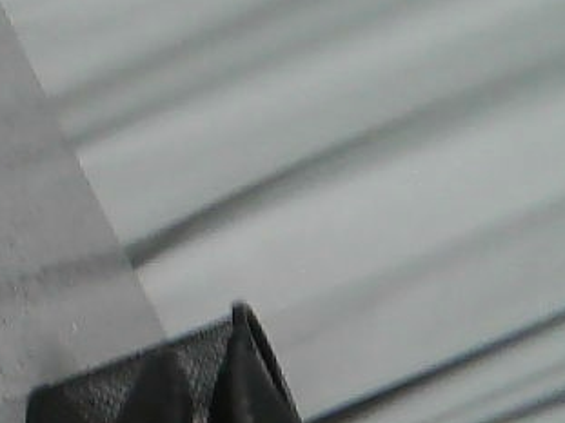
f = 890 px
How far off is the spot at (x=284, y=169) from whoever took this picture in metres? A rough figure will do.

Depth: 0.67 m.

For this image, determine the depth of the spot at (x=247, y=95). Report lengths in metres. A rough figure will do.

The spot at (x=247, y=95) sits about 0.62 m away.

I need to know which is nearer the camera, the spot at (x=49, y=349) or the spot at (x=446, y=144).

The spot at (x=49, y=349) is nearer.

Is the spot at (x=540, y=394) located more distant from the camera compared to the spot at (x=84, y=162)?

yep

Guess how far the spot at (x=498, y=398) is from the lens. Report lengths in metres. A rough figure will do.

Looks like 0.82 m.

